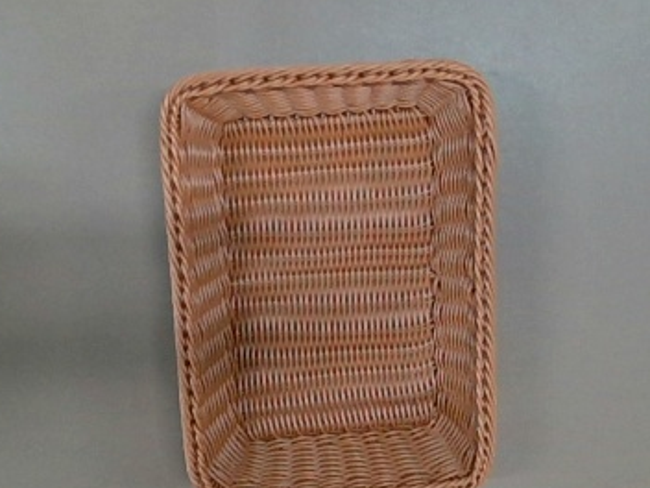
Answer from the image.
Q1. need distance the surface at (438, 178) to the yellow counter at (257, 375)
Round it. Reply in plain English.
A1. I can't tell, because I don't see any yellow counter.

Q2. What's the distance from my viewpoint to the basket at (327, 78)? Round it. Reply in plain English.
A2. Somewhere near 52cm.

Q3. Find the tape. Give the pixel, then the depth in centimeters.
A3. I can't see the tape here.

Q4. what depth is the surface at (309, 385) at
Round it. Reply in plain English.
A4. Roughly 61cm from the viewpoint.

